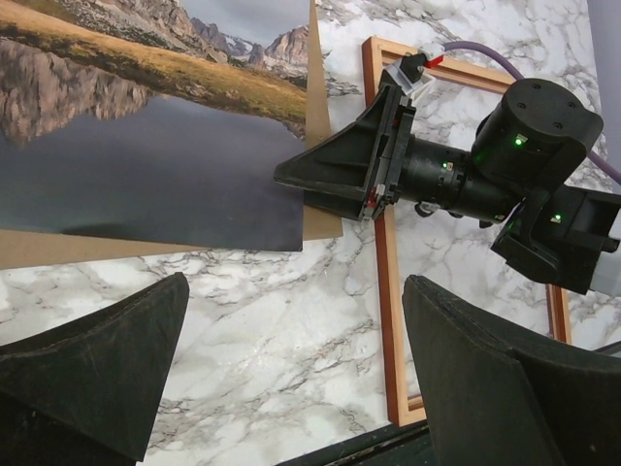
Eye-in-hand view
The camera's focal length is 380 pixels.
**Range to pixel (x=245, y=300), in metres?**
Roughly 0.354 metres from the viewpoint.

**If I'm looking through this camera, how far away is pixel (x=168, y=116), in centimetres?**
It's roughly 33.3 centimetres from the lens.

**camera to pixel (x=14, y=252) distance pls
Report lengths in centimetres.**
Roughly 27.4 centimetres.

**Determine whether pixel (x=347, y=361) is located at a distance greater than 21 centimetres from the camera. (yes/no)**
yes

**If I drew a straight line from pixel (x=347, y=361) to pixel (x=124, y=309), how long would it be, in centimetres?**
It's about 32.7 centimetres.

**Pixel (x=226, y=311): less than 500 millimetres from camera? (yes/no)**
yes

